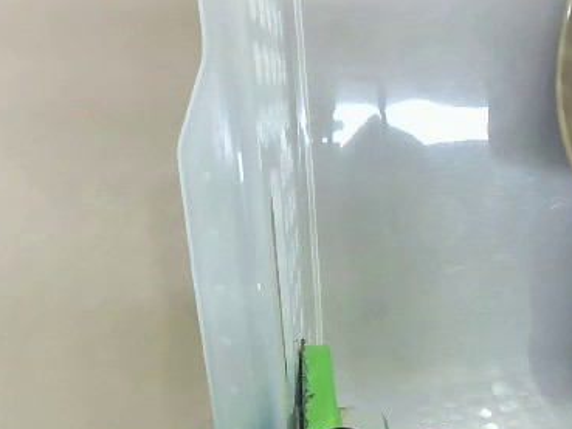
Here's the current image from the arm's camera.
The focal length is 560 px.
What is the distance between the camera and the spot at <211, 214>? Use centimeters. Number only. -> 8.7
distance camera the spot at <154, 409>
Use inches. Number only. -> 8.1
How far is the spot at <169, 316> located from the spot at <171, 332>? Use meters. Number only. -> 0.006
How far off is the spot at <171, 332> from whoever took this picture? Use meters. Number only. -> 0.196
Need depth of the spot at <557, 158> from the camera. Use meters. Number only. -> 0.169
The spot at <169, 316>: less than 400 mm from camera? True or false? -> True
